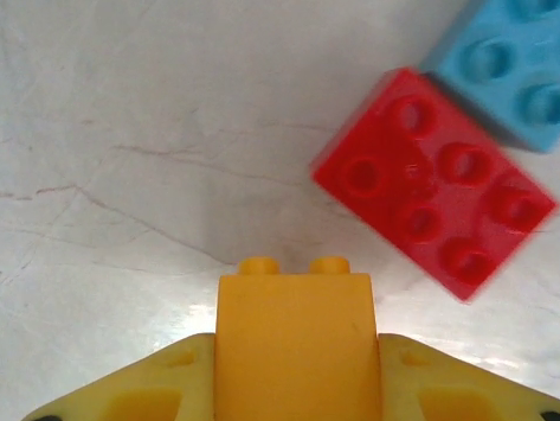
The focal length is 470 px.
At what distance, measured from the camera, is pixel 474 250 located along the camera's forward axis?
10.3 centimetres

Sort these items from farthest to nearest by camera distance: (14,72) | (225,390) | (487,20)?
1. (14,72)
2. (487,20)
3. (225,390)

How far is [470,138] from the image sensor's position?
0.324 feet

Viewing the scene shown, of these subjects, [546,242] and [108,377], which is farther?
[546,242]

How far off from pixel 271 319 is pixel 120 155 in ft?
0.200

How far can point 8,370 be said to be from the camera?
0.448ft

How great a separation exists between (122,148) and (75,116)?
1.4cm

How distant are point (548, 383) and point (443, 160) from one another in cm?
8.1

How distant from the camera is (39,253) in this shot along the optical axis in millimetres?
128

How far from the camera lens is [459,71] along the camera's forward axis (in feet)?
0.312

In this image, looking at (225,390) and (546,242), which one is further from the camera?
(546,242)

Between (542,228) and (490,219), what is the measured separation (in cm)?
3.1

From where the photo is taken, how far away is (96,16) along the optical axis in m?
0.113

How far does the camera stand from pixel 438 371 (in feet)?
0.244

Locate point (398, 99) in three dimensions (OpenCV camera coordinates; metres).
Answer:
(0.025, -0.024, 0.097)

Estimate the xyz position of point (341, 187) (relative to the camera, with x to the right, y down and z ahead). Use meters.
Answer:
(0.014, -0.005, 0.102)

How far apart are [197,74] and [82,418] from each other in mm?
81

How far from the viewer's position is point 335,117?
0.117 metres

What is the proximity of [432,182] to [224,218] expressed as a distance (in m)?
0.054

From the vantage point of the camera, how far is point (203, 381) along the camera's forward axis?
0.074m

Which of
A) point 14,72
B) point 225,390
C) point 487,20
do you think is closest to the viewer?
point 225,390

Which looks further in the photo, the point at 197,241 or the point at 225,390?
the point at 197,241

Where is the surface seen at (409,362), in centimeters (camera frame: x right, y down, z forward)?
(2.2, 2.6, 7.9)
